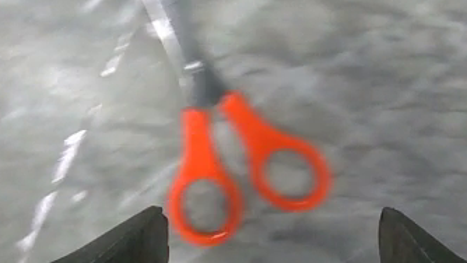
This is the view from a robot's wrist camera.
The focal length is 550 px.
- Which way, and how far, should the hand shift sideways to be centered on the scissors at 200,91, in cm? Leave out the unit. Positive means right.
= -2.4
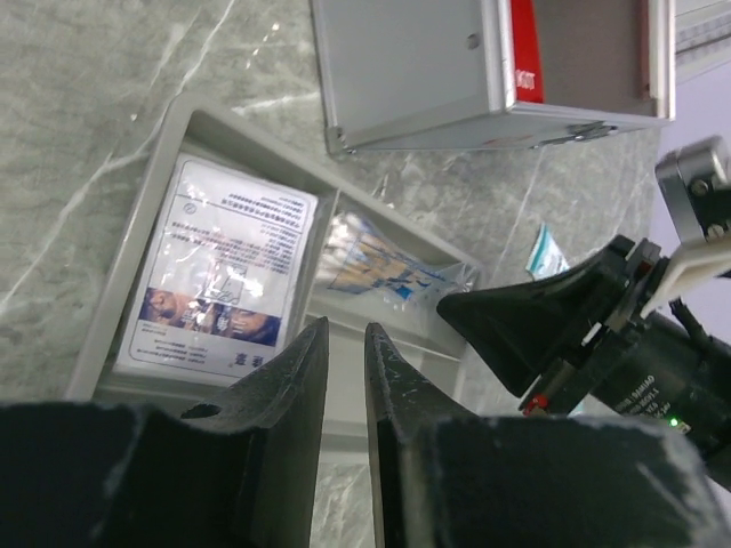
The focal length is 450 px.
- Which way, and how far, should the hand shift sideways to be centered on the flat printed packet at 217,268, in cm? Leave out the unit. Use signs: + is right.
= -5.9
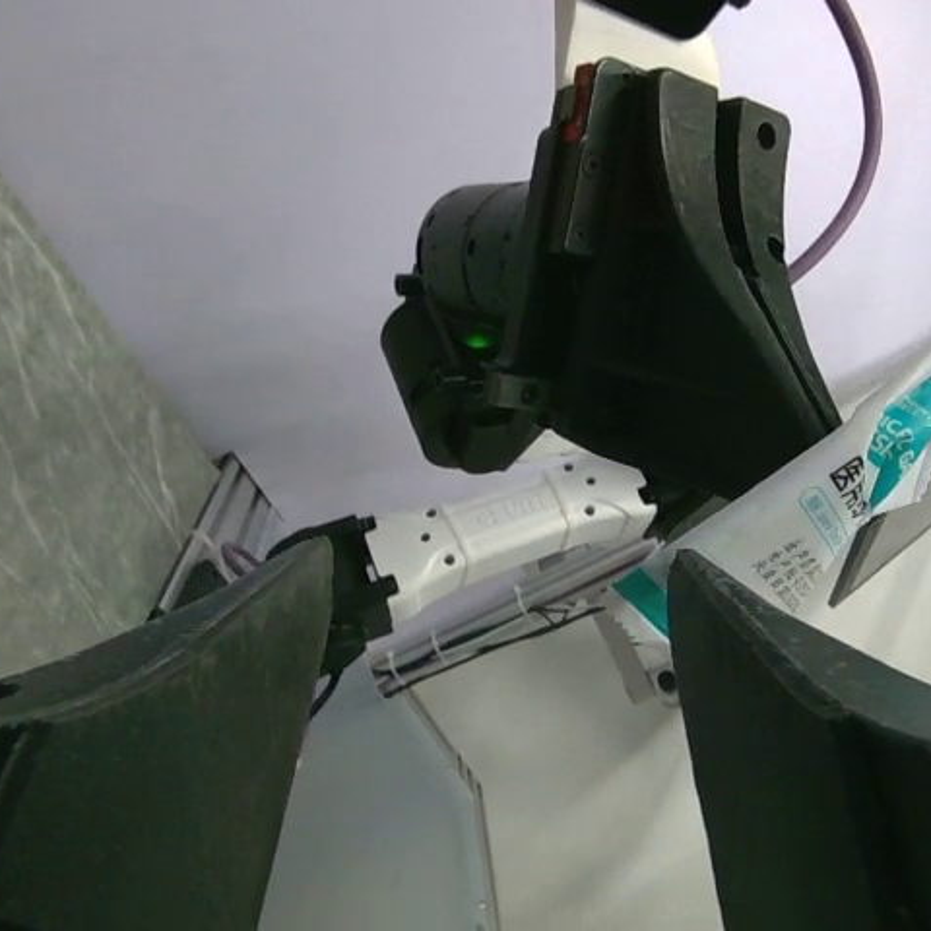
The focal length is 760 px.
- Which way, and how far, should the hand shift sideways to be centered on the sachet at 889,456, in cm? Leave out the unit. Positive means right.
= 7.6
